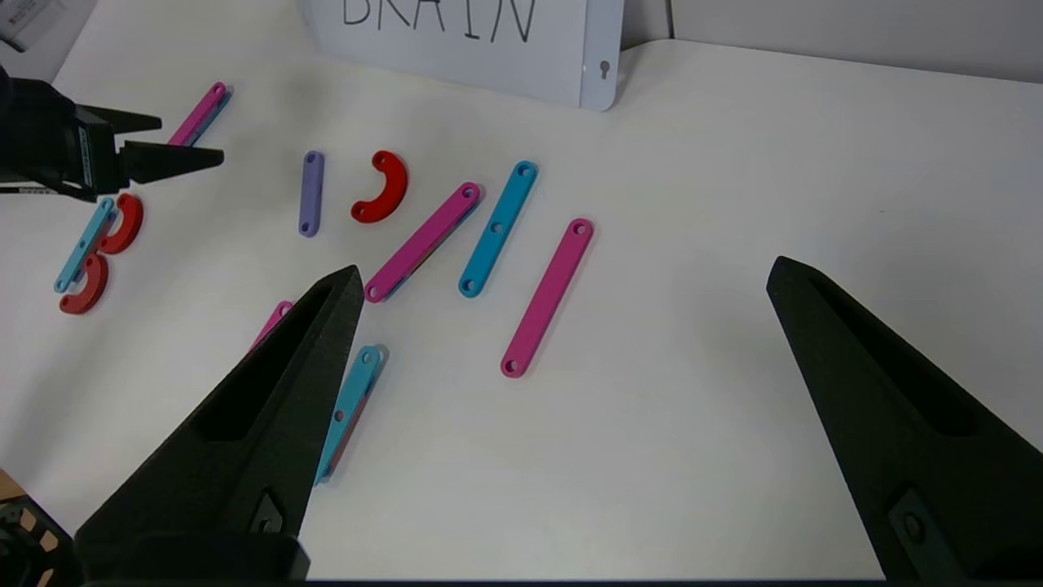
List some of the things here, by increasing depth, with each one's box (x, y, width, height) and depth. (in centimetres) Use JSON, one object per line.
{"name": "pink plastic strip", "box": [500, 218, 94, 160], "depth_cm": 39.2}
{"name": "white sign board", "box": [300, 0, 323, 110], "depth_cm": 40.9}
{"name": "blue plastic strip", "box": [458, 161, 81, 137], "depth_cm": 41.5}
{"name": "blue plastic strip", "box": [313, 346, 71, 141], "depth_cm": 42.1}
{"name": "pink plastic strip", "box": [364, 183, 117, 119], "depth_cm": 43.4}
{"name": "red curved plastic piece", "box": [350, 150, 58, 73], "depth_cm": 46.7}
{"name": "blue plastic strip", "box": [298, 151, 26, 86], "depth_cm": 50.3}
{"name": "pink plastic strip", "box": [169, 82, 58, 64], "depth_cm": 57.9}
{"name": "red curved plastic piece", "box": [59, 253, 50, 62], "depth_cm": 58.3}
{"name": "red curved plastic piece", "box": [98, 192, 45, 63], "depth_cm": 58.5}
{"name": "blue plastic strip", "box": [54, 197, 61, 97], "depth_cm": 59.8}

